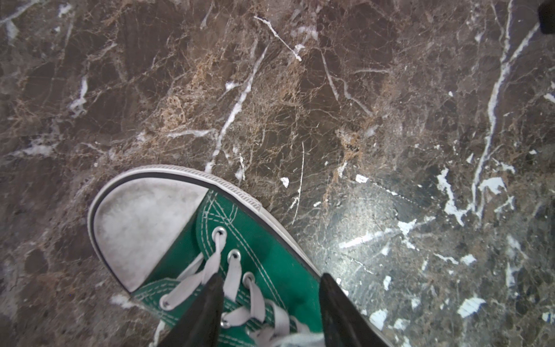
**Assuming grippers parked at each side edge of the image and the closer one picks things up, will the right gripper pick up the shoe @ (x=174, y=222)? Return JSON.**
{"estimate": "no"}

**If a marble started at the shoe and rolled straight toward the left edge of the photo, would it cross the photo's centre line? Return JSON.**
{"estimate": "no"}

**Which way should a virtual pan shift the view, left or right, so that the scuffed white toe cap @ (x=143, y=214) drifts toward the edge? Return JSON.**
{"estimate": "right"}

